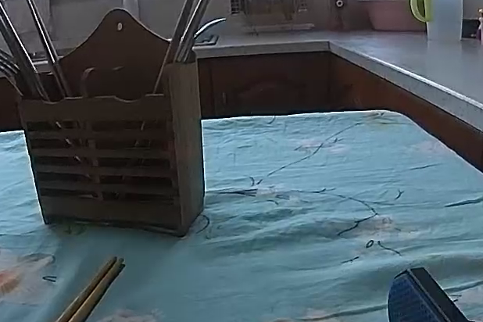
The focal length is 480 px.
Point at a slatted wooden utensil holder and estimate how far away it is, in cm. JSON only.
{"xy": [116, 155], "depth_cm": 38.8}
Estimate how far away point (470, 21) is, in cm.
128.0
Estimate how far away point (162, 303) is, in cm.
29.2
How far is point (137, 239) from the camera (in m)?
0.386
